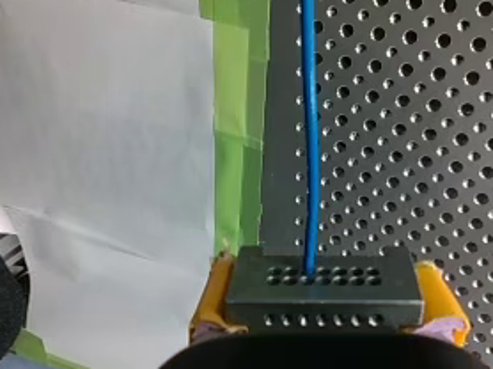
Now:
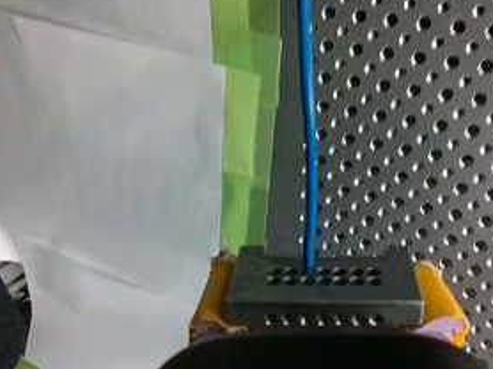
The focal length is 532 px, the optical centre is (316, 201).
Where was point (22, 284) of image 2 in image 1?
[19, 257]
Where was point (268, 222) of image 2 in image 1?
[263, 186]
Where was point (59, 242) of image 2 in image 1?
[53, 212]
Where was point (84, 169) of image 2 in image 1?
[73, 136]
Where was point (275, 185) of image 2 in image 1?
[269, 147]
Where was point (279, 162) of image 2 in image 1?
[271, 122]
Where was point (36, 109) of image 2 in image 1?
[20, 74]
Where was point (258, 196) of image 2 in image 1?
[251, 155]
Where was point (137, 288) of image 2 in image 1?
[133, 256]
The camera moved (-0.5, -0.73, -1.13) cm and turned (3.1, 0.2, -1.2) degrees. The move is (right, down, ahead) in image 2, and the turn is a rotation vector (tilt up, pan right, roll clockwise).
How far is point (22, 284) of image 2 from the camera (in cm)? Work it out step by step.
Same point in image 1: (19, 257)
Lens distortion: small
Without the rotation = (19, 257) rotated by (-3.1, -0.2, 1.2) degrees = (13, 280)
Shift in x = 13 - 22 = -9 px, too small to triangulate
Depth by eye ≈ 63.7 cm
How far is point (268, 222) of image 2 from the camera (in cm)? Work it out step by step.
Same point in image 1: (263, 186)
Lens distortion: small
Without the rotation = (263, 186) rotated by (-3.1, -0.2, 1.2) degrees = (261, 214)
Shift in y = 214 - 222 = -8 px, too small to triangulate
Depth by eye ≈ 42.6 cm
